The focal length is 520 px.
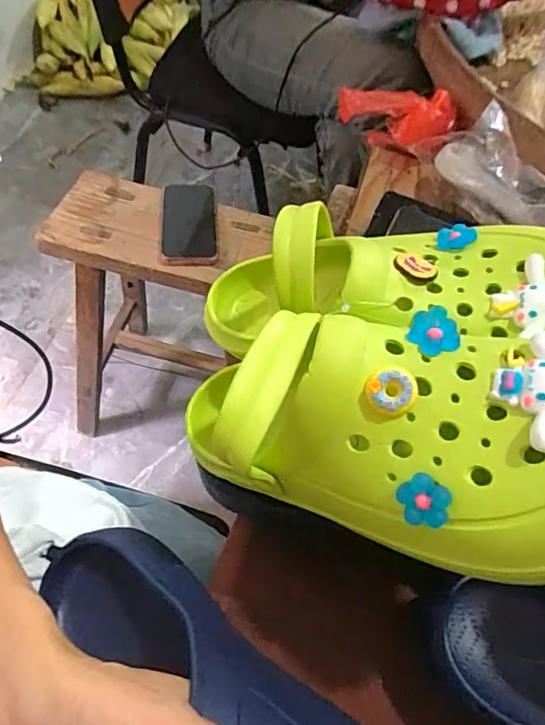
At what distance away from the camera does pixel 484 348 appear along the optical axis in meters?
0.26

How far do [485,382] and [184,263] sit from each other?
0.57 m

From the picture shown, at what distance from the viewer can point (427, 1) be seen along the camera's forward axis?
728 mm

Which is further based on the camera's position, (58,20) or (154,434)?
(58,20)

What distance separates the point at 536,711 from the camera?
31.1cm

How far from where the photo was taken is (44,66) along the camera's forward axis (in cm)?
202.5

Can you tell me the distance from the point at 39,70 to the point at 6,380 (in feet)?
4.81

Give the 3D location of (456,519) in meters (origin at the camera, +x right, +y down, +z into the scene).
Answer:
(0.082, 0.070, 0.232)

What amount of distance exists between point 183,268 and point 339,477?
0.53 meters

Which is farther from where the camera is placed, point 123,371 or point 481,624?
point 123,371

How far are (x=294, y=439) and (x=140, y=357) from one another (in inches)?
33.64

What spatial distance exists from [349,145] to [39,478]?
782 mm

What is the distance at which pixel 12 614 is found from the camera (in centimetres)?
24.3

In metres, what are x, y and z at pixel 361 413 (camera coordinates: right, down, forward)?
(0.042, 0.025, 0.250)

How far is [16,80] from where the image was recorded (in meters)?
2.04

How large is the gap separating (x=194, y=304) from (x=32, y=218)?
0.69m

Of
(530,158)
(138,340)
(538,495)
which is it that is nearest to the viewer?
(538,495)

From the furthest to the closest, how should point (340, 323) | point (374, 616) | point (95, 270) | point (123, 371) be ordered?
point (123, 371) → point (95, 270) → point (374, 616) → point (340, 323)

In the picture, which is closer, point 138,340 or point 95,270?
point 95,270

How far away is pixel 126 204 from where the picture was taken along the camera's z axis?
80.9cm

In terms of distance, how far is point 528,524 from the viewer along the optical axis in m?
0.21

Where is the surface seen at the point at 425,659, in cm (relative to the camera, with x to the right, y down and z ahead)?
(11.0, 21.3, 37.4)

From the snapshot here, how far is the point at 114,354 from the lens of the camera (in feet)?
3.56
